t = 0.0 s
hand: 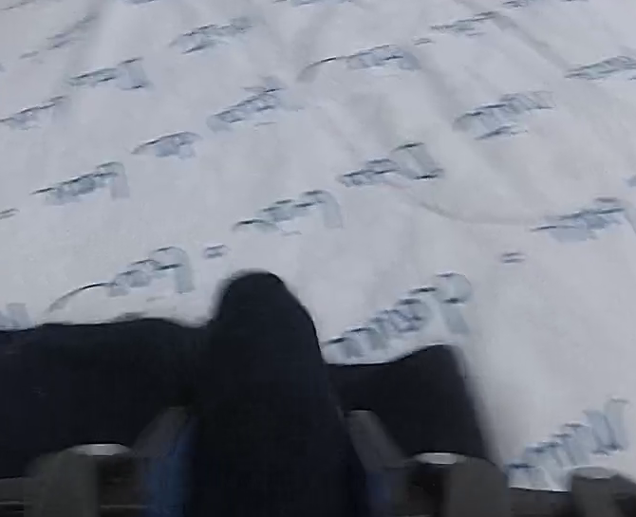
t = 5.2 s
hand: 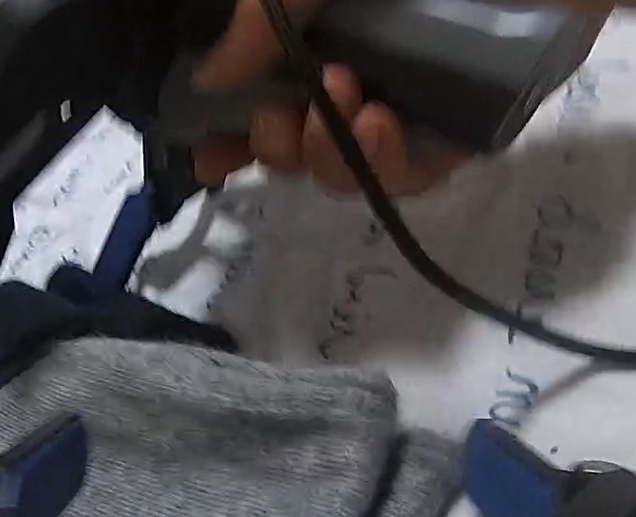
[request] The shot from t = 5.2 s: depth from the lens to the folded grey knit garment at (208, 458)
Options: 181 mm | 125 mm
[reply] 181 mm
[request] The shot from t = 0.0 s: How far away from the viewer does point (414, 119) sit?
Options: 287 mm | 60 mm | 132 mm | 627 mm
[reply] 287 mm
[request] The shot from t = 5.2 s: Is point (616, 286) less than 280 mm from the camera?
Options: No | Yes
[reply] Yes
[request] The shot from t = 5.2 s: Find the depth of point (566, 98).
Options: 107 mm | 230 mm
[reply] 230 mm
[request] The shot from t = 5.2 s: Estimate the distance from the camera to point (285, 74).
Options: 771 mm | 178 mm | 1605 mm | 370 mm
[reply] 178 mm
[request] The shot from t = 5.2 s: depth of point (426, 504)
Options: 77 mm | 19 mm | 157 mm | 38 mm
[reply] 157 mm
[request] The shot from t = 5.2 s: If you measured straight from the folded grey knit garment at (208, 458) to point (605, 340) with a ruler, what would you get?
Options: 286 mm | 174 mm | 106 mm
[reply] 106 mm
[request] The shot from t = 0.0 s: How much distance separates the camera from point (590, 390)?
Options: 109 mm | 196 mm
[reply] 196 mm
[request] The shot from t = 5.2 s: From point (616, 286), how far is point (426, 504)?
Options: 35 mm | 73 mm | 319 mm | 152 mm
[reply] 73 mm
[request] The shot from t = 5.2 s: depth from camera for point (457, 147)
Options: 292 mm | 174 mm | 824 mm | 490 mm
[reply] 174 mm
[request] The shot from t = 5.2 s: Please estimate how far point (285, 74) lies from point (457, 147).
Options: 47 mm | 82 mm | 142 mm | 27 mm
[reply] 47 mm
